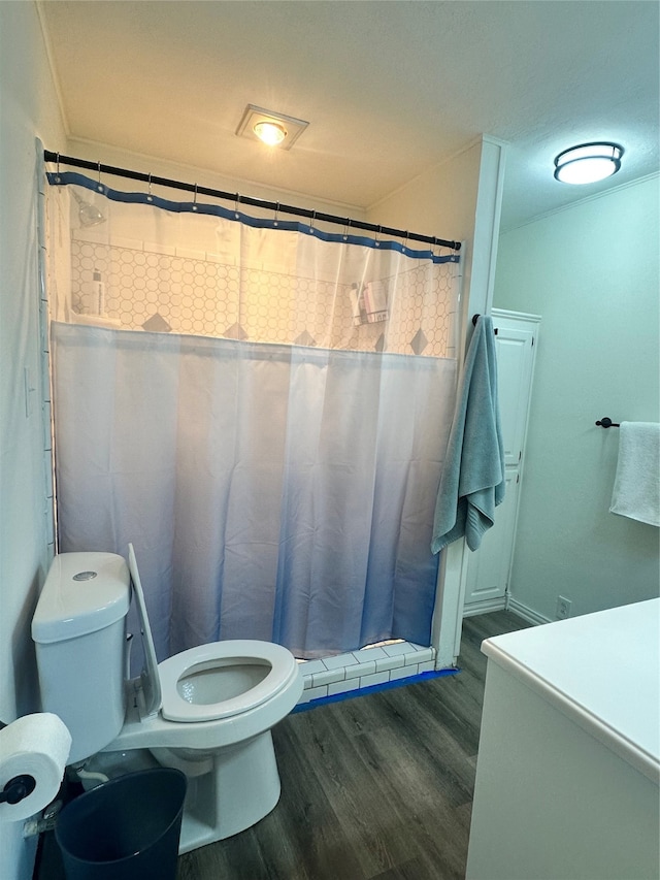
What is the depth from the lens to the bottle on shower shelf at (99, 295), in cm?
144.9
